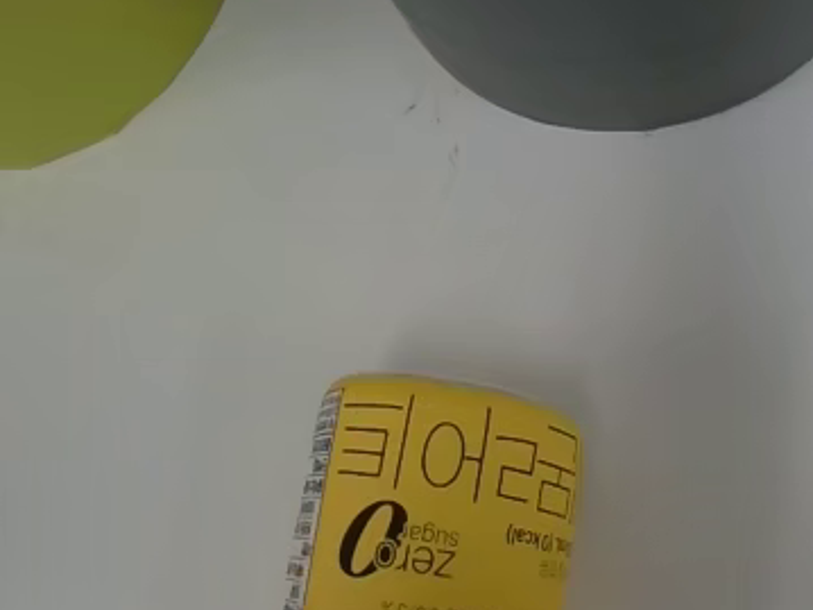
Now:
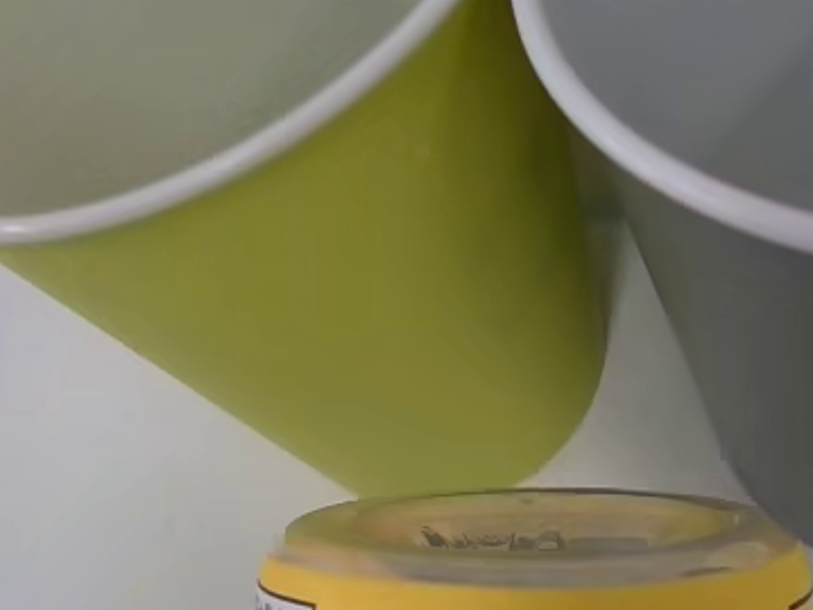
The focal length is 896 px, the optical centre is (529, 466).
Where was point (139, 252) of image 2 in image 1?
out of view
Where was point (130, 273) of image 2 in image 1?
out of view
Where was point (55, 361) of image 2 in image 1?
out of view
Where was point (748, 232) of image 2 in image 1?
out of view
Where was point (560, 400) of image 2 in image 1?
out of view
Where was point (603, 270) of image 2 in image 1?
out of view
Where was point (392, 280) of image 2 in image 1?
out of view
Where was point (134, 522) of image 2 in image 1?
out of view
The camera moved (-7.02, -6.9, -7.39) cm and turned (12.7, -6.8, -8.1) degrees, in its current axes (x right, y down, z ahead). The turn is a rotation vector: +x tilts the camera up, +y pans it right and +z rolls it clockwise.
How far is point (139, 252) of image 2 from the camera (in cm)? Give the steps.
Same point in image 1: out of view, so can't triangulate
Depth ≈ 20.0 cm
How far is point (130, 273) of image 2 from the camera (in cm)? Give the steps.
Same point in image 1: out of view, so can't triangulate
Depth ≈ 20.8 cm
